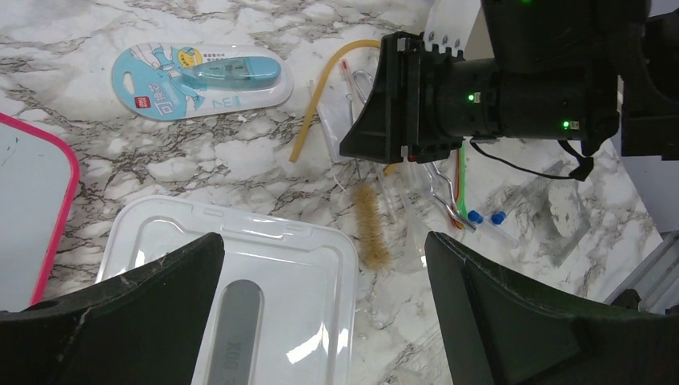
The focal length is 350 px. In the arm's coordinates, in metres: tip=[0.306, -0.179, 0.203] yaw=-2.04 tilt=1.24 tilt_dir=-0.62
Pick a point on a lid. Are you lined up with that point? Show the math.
Lid: pixel (264, 265)
Going straight down, the gripper lands at: (252, 279)
Gap right in the image: about 0.011 m
Gap up in the image: about 0.012 m
Image right, in the arm's axes = (cos(yaw), sin(yaw)) = (cos(-2.04), sin(-2.04)) = (-0.452, -0.892)
Image up, in the arm's axes = (-sin(yaw), cos(yaw)) = (0.892, -0.452)
Move = gap right * image right + gap up * image up = 0.011 * (-0.452, -0.892) + 0.012 * (0.892, -0.452) = (0.006, -0.015) m
Goal = tip + move = (0.306, -0.179) + (0.006, -0.015) = (0.312, -0.194) m
Length of the move = sqrt(0.006^2 + (-0.015)^2) = 0.016 m
Lined up (within 0.02 m)? 0.016 < 0.02, so yes
